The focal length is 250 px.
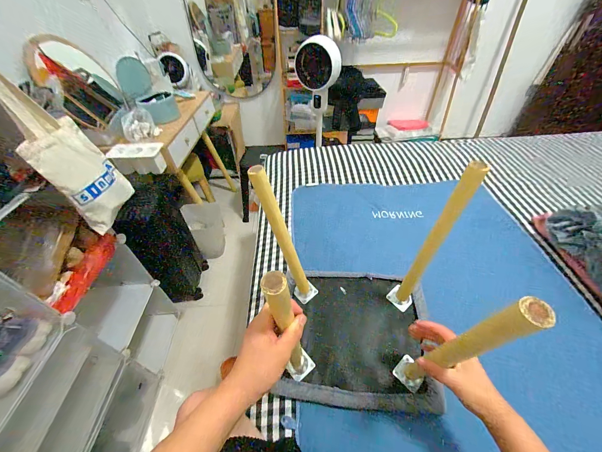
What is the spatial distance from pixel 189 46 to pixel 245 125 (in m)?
0.678

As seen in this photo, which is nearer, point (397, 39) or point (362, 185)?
point (362, 185)

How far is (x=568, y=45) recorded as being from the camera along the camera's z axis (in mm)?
1800

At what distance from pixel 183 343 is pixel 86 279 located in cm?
70.5

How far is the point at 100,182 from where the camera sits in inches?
28.42

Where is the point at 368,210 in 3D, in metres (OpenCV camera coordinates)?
(0.216, -0.050, 0.814)

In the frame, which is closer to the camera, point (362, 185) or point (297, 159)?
point (362, 185)

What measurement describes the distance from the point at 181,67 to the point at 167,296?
139.8 cm

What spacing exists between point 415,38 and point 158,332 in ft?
8.177

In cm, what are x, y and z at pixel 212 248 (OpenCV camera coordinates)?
(-53.1, 13.3, 151.3)

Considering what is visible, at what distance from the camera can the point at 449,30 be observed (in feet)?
5.852

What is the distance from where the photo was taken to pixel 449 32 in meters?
1.789

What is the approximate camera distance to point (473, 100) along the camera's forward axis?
2.228m

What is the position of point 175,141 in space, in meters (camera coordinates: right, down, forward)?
(-0.609, -0.411, 1.228)

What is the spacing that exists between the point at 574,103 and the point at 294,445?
263.0 centimetres

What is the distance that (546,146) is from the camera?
111.8cm

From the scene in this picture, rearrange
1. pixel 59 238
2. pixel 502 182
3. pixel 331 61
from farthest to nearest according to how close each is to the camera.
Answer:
pixel 331 61
pixel 502 182
pixel 59 238

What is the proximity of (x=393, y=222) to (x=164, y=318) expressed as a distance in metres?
1.175

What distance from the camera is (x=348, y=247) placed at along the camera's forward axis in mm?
724

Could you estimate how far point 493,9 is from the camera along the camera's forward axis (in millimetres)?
1784

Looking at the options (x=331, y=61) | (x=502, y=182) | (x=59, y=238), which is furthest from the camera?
(x=331, y=61)

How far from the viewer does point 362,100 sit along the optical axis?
1.796 metres

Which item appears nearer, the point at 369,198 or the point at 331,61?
the point at 369,198
